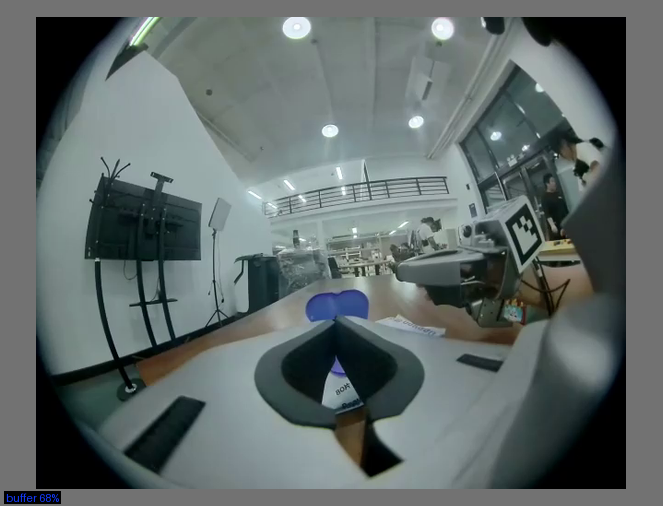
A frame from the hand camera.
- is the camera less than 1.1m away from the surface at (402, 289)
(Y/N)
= Y
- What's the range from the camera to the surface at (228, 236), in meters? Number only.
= 2.03
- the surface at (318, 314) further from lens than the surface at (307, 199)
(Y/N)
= N
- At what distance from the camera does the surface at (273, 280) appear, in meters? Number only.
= 1.96
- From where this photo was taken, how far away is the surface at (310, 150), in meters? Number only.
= 4.84
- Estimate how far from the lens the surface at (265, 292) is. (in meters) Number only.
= 1.76
